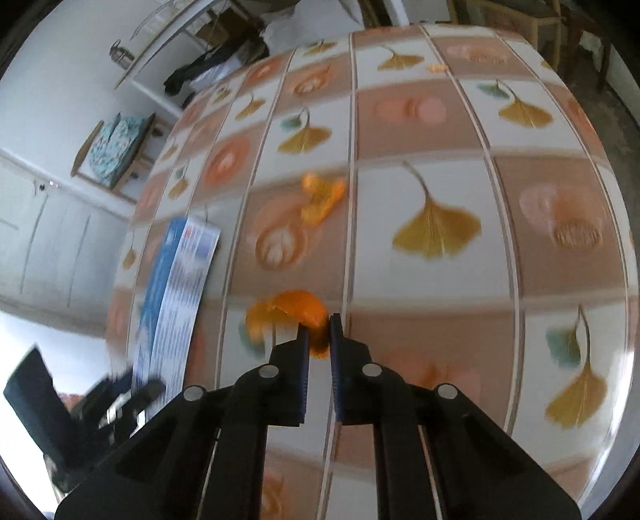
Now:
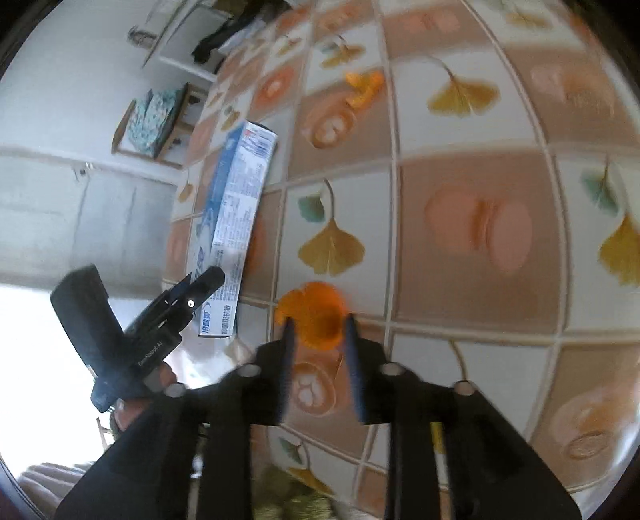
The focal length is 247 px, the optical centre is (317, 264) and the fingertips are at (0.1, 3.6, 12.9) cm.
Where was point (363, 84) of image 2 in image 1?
[322, 193]
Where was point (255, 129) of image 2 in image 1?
[196, 228]
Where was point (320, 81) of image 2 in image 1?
[275, 171]
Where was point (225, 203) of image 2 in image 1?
[163, 312]
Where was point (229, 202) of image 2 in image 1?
[167, 311]
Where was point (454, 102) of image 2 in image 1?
[425, 237]
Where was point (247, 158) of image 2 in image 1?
[187, 262]
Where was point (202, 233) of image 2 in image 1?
[141, 333]
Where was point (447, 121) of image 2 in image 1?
[411, 262]
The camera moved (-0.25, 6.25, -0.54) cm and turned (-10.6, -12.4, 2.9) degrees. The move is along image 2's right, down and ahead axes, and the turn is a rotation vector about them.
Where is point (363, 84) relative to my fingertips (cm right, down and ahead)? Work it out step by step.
Match in image 1: (322, 193)
Lens distortion: too large to triangulate
Depth: about 15.3 cm
Right of the camera: about 3.7 cm
Down from the camera: about -14.1 cm
Offset = (right, down, depth) - fingertips = (3.7, -14.1, 15.3) - (0.1, 3.6, 12.9) = (3.6, -17.7, 2.4) cm
Is that point where the fingertips would close? no
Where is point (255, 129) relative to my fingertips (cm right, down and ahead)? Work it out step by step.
Match in image 1: (196, 228)
Lens distortion: too large to triangulate
Depth: about 19.6 cm
Right of the camera: about -5.6 cm
Down from the camera: about -12.4 cm
Offset = (right, down, depth) - fingertips = (-5.6, -12.4, 19.6) - (0.1, 3.6, 12.9) = (-5.7, -16.0, 6.7) cm
Is that point where the fingertips would close? no
